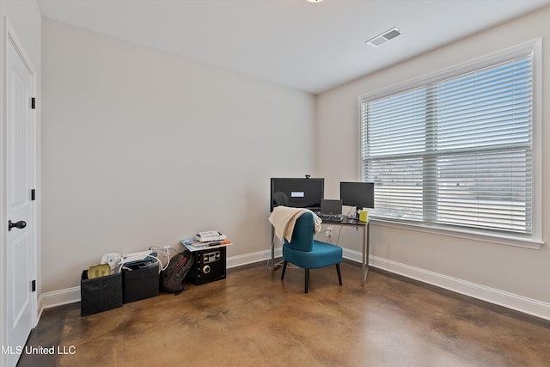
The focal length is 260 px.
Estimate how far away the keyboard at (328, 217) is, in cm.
344.1
